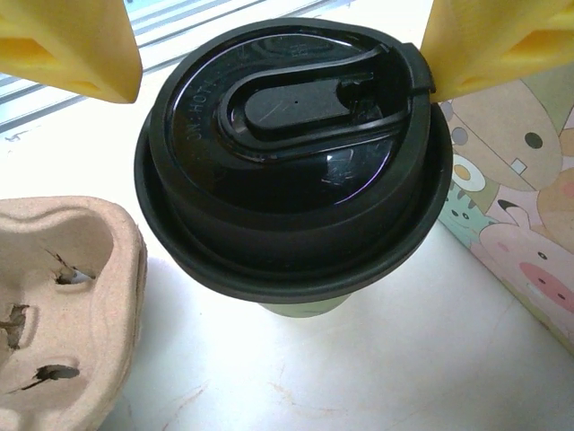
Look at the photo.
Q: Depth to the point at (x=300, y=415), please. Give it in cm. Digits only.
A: 16.5
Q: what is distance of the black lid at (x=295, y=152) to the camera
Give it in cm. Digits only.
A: 8.1
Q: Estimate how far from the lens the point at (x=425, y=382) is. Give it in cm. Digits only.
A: 16.7
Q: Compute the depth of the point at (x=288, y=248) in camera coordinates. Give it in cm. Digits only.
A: 7.7
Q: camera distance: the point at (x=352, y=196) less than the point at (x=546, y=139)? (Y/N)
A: Y.
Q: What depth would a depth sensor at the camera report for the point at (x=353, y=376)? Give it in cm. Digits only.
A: 17.1
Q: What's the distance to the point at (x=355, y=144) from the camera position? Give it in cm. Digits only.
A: 8.1
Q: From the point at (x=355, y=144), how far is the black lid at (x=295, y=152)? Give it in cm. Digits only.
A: 1.4
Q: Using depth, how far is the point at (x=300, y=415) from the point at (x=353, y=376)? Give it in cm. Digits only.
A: 3.1
